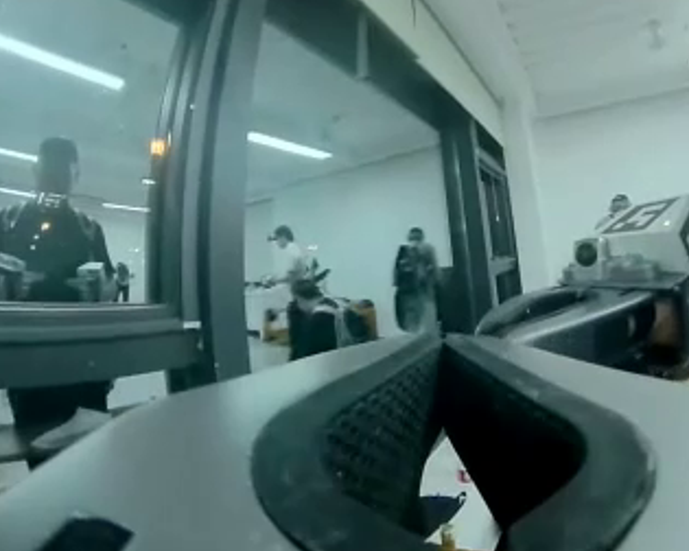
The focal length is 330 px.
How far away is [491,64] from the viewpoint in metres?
1.939

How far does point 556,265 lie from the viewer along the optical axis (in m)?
2.883

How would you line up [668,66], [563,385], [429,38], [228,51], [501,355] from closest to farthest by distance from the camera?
[563,385], [501,355], [228,51], [429,38], [668,66]

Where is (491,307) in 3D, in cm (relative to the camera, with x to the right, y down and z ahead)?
(91.4, 23.7, 201.4)

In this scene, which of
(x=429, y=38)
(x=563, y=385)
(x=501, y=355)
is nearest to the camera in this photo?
(x=563, y=385)

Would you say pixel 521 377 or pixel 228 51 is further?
pixel 228 51

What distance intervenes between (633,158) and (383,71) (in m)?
2.924

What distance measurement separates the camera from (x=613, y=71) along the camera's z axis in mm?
2110

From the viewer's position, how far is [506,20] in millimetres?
1751

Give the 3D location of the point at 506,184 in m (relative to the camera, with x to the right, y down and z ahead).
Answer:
(1.433, -0.772, 2.622)

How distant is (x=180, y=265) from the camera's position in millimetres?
617

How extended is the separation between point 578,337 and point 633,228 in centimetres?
10.7

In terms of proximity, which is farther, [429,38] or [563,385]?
[429,38]

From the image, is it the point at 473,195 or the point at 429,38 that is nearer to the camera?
the point at 429,38

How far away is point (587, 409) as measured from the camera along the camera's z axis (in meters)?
0.061

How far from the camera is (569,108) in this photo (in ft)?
8.967

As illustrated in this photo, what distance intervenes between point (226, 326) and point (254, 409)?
0.611 meters

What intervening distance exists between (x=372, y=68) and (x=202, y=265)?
137.6 cm

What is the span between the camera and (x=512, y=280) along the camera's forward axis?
8.758 ft

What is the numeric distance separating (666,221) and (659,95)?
408.4cm

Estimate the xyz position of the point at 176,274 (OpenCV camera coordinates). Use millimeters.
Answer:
(-310, 8, 621)

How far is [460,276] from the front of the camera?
201.5cm

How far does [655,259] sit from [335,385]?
0.700ft
